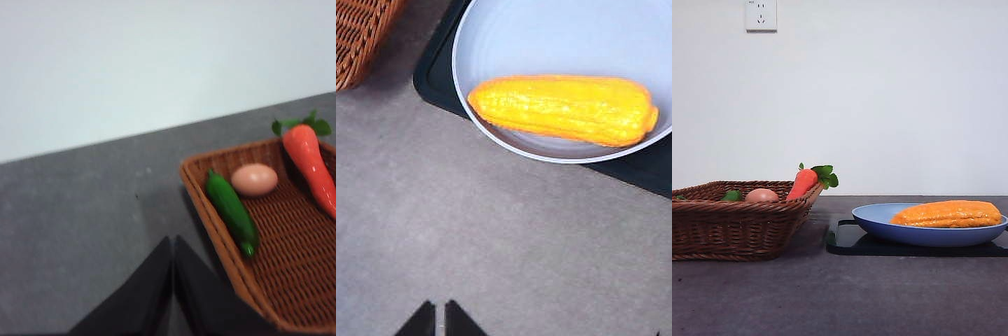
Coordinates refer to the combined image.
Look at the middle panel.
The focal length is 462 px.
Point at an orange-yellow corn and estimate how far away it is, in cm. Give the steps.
Pixel: (563, 108)
Endpoints: (466, 101), (659, 115)
Size in pixels = sqrt((659 - 466)^2 + (115 - 101)^2) = 194 px
Physical size ≈ 14.0 cm
Depth = focal length * physical size / size in pixels = 462 * 14.0 / 194 = 33.3 cm
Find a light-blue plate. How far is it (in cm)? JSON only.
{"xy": [584, 8], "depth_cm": 39.6}
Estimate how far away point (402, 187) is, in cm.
40.3
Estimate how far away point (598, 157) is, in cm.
33.2
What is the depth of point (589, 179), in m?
0.361
